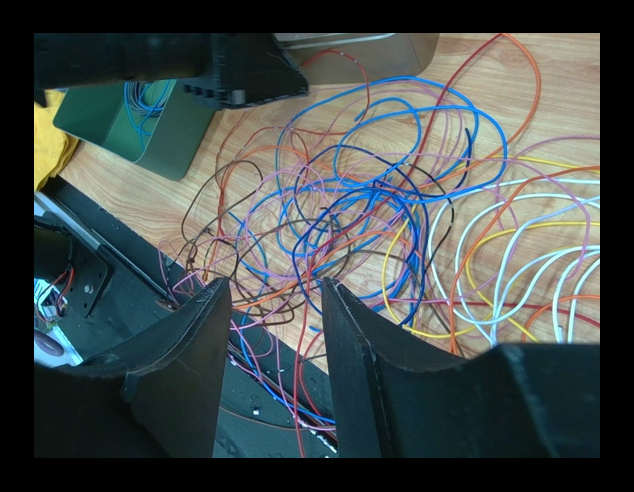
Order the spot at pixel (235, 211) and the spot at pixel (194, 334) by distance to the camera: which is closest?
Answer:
spot at pixel (194, 334)
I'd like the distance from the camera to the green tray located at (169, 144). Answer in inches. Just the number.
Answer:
14.6
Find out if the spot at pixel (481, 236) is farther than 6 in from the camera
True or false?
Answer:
True.
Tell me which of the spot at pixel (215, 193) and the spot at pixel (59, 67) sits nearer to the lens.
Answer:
spot at pixel (59, 67)
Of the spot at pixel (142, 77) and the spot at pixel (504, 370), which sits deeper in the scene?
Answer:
spot at pixel (142, 77)
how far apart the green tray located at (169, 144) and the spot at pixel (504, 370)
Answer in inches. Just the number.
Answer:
15.4
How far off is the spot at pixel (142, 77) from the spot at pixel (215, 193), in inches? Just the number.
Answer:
6.3
